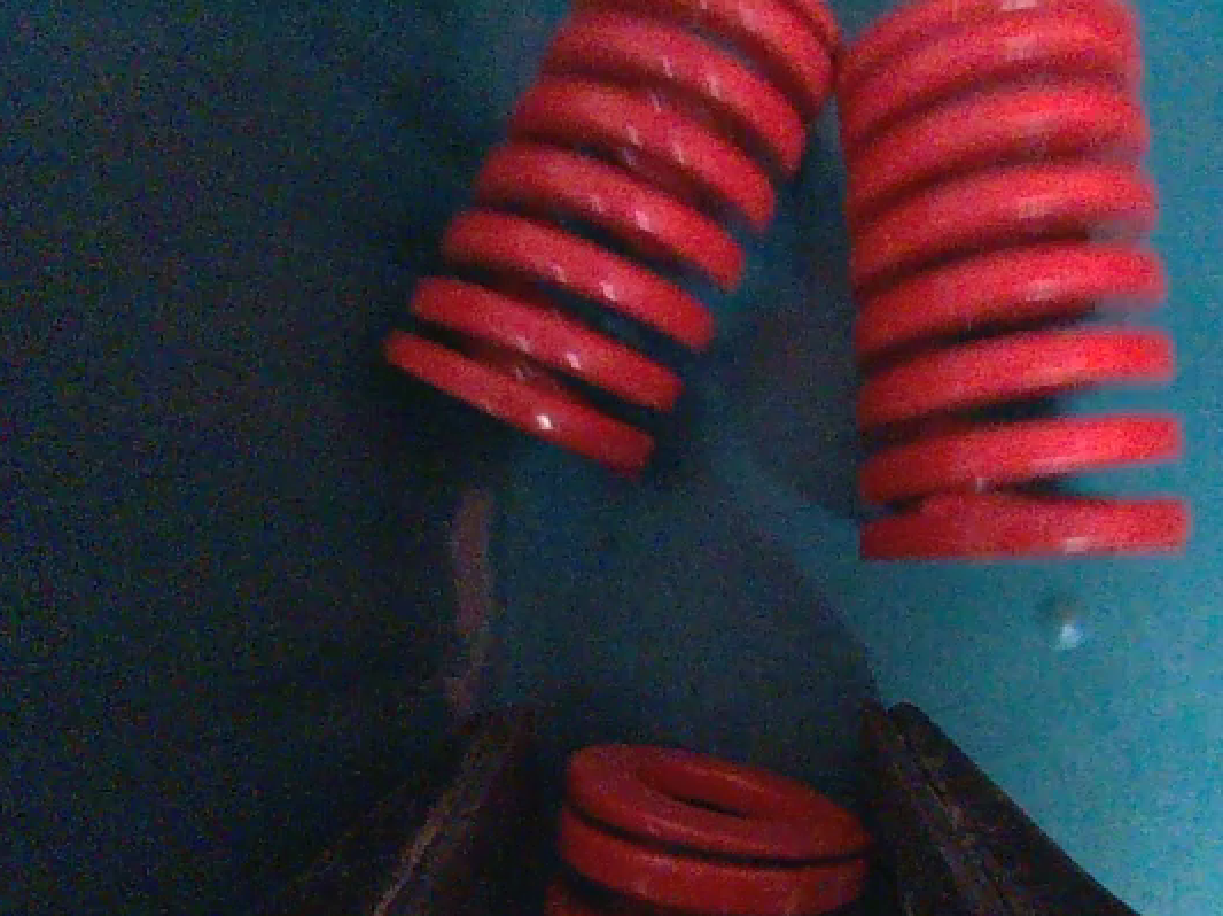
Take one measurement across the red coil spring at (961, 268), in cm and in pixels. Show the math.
Real size ≈ 2.6 cm
Edge pixels: (853, 275), (1155, 258)
Apparent size = √((1155 − 853)² + (275 − 258)²) = 302 px
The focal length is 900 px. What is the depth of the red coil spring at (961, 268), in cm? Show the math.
Depth = focal length × real size ÷ apparent size = 900 × 2.6 ÷ 302 = 7.7 cm
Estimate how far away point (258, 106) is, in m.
0.078
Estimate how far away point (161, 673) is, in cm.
6.7
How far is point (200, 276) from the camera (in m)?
0.071
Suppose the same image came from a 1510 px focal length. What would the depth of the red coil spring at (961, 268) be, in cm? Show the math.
Depth = focal length × real size ÷ apparent size = 1510 × 2.6 ÷ 302 = 13.0 cm
